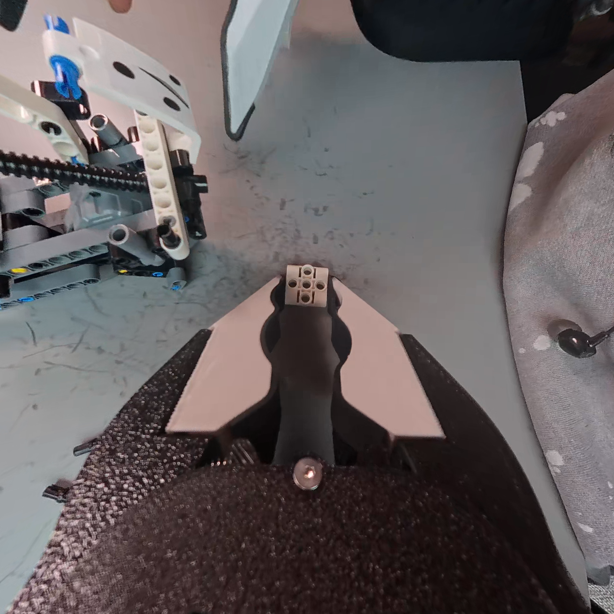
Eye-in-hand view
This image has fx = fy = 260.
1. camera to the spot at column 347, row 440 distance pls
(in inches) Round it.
That's 3 in.
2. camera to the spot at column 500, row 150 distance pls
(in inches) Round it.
That's 7 in.
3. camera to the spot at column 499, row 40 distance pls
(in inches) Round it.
That's 8 in.
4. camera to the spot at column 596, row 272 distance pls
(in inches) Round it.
That's 5 in.
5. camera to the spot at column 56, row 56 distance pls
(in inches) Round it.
That's 3 in.
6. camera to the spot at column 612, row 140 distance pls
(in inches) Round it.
That's 5 in.
